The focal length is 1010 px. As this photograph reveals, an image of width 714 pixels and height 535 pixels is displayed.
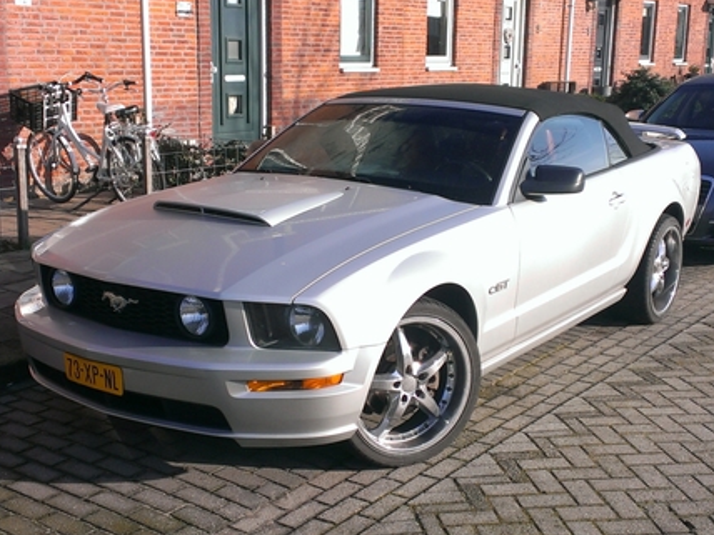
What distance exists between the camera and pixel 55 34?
35.0 ft

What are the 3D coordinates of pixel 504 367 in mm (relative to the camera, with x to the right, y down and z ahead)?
(881, 597, 6033)

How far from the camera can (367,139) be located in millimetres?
5680

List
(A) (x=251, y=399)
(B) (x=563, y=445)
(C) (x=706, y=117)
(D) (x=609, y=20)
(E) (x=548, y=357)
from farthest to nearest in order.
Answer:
(D) (x=609, y=20), (C) (x=706, y=117), (E) (x=548, y=357), (B) (x=563, y=445), (A) (x=251, y=399)

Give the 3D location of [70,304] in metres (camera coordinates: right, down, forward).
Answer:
(-1.31, 0.17, 4.66)

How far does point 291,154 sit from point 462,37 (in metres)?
11.9

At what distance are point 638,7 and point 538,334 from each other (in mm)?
19438

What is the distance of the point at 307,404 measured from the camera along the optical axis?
13.3ft

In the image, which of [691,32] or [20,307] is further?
[691,32]

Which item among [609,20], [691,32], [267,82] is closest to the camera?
[267,82]

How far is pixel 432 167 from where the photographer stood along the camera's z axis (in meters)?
5.36

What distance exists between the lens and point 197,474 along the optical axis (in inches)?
177

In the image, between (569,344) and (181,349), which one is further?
(569,344)

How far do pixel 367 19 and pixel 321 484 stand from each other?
38.5 feet

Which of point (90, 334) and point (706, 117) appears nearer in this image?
point (90, 334)

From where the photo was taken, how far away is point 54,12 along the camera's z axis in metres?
10.6

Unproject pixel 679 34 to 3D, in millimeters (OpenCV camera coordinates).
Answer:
(8463, -6122, 26456)

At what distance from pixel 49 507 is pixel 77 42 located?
7.77m

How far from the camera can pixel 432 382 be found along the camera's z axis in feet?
15.6

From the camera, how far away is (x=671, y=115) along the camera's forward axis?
10.4 m

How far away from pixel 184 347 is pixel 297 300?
0.53m

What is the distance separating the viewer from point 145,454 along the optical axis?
15.4ft

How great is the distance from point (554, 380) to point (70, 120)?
259 inches
